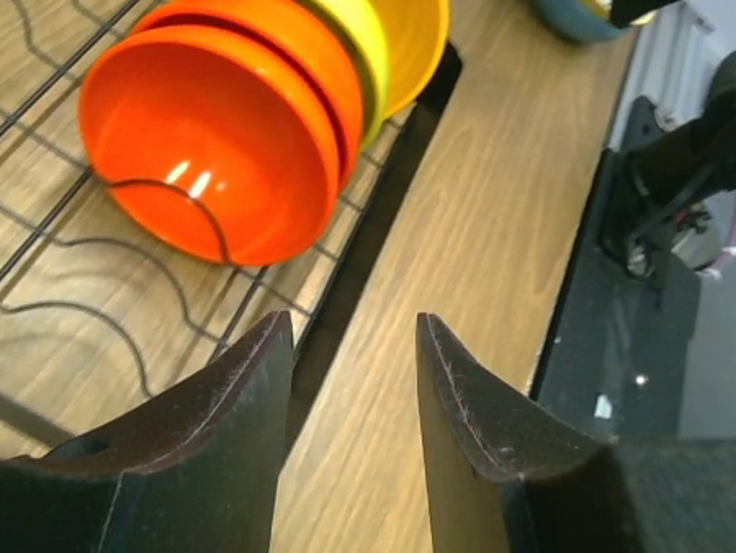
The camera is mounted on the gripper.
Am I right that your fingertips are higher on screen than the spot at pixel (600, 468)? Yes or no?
Yes.
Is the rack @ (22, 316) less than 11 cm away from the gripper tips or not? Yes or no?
No.
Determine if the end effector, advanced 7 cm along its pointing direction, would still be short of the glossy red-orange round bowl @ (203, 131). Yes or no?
Yes.
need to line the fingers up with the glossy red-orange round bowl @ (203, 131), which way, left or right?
Left.
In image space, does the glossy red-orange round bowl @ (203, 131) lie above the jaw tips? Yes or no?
Yes.
